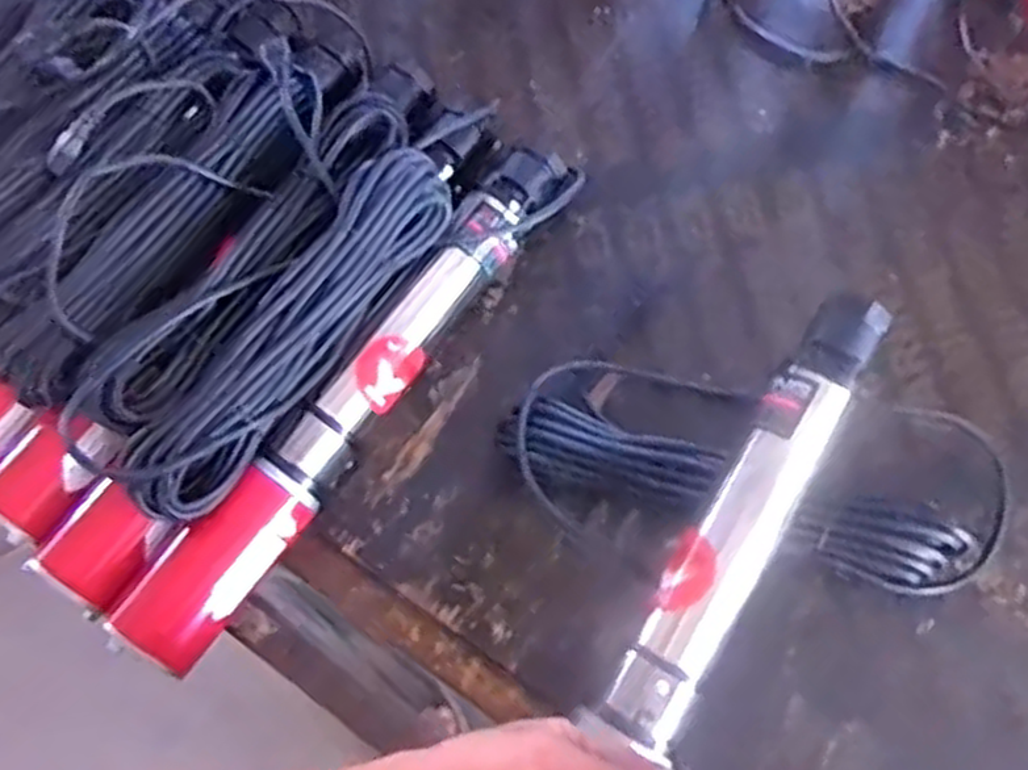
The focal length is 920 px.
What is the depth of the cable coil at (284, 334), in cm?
72.1
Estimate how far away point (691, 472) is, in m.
0.708
